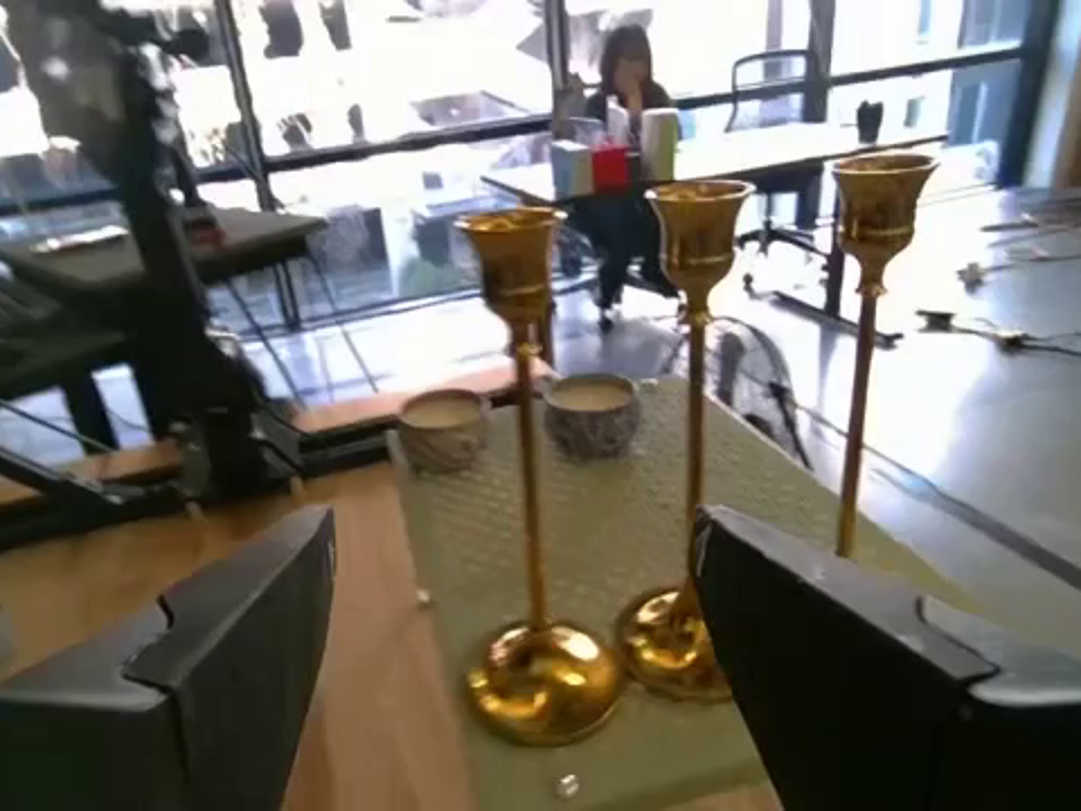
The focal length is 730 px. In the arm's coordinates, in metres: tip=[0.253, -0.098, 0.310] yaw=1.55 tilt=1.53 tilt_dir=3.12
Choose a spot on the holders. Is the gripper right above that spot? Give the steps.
Holders: at (534, 656)
Spot straight below the gripper: below the picture
Gap right in the picture ≈ 0.003 m
Gap up in the picture ≈ 0.137 m
Picture right, in the arm's axes = (cos(yaw), sin(yaw)) = (cos(1.55), sin(1.55)) = (0.021, 1.000)
Picture up, in the arm's axes = (-sin(yaw), cos(yaw)) = (-1.000, 0.021)
Move = gap right * picture right + gap up * picture up = 0.003 * (0.021, 1.000) + 0.137 * (-1.000, 0.021) = (-0.137, 0.006) m
Goal = tip + move = (0.253, -0.098) + (-0.137, 0.006) = (0.116, -0.092) m
Distance to move = sqrt((-0.137)^2 + 0.006^2) = 0.137 m
Lined up (within 0.02 m)? 0.137 >= 0.02, so no
